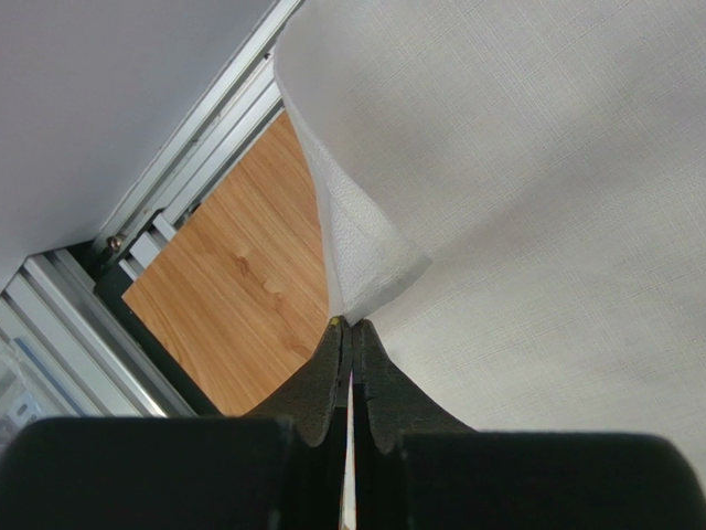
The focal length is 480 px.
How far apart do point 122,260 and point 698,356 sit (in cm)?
33.6

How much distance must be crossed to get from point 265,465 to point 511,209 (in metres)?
0.21

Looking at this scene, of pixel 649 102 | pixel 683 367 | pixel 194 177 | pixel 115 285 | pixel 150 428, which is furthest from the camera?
pixel 115 285

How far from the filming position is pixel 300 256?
26.1cm

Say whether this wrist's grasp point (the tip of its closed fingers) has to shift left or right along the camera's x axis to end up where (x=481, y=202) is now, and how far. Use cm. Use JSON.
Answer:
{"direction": "right", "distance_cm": 6.1}

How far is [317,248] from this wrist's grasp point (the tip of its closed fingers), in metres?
0.11

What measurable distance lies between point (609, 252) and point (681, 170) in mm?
43

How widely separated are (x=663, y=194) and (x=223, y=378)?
25.7 centimetres

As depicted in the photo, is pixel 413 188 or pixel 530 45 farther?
pixel 413 188

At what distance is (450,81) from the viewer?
214 mm

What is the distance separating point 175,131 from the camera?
0.32 metres

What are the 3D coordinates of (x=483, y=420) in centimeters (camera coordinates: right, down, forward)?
(7.0, 8.3, 25.3)

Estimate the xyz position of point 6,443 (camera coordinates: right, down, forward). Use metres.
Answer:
(-0.280, 0.144, 0.380)

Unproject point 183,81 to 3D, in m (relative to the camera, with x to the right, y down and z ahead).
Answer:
(-0.100, -0.108, 0.281)

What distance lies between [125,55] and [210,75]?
70 mm

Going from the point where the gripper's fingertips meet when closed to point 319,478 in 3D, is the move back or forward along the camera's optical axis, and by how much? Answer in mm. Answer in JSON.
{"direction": "back", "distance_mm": 102}

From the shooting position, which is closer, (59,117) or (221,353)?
(59,117)

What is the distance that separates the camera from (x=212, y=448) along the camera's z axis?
3.2 cm

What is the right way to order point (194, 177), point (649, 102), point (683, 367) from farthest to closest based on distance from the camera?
point (194, 177)
point (683, 367)
point (649, 102)

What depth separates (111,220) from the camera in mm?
356

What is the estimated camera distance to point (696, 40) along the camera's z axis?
181 millimetres

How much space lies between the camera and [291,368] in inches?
11.13

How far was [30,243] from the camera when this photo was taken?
1.018ft

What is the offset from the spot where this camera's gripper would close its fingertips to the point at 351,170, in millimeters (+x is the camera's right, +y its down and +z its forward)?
(-1, -67, 89)

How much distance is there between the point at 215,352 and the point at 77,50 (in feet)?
0.58

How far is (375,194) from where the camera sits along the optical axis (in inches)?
9.36

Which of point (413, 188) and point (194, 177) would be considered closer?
point (413, 188)
